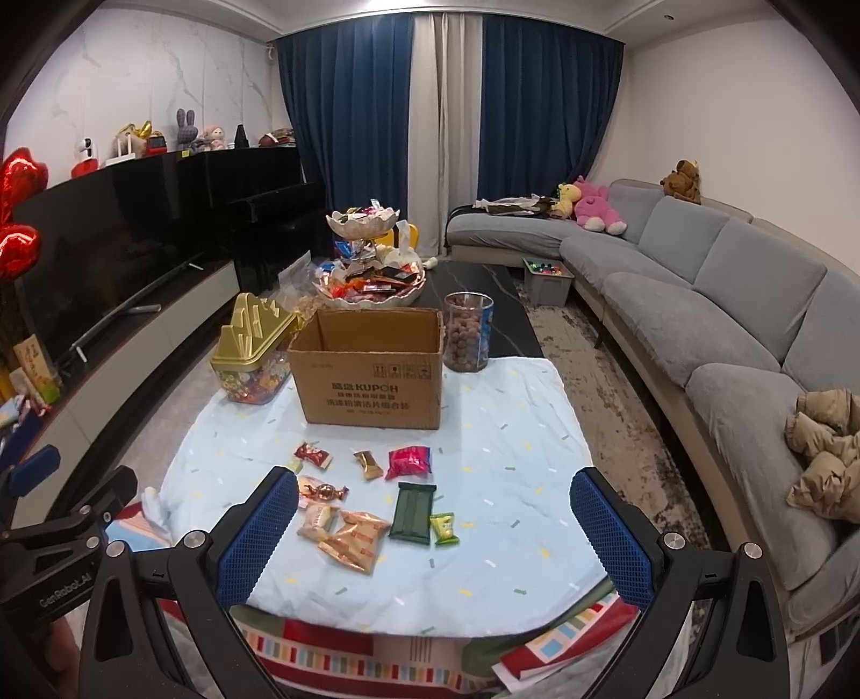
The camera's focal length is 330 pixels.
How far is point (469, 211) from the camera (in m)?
2.282
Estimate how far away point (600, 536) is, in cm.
8.3
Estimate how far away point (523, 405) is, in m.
0.596
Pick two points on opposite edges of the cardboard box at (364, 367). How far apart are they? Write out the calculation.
Actual size ≈ 20.7 cm
Edges: (363, 426), (366, 310)
Apparent size = √((366 − 363)² + (426 − 310)²) = 116 px
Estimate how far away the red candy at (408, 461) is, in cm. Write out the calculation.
Actual size ≈ 6.0 cm
Edges: (389, 464), (431, 459)
Apparent size = √((431 − 389)² + (464 − 459)²) = 42 px
Depth = focal length × actual size ÷ apparent size = 330 × 6.0 ÷ 42 = 47.1 cm
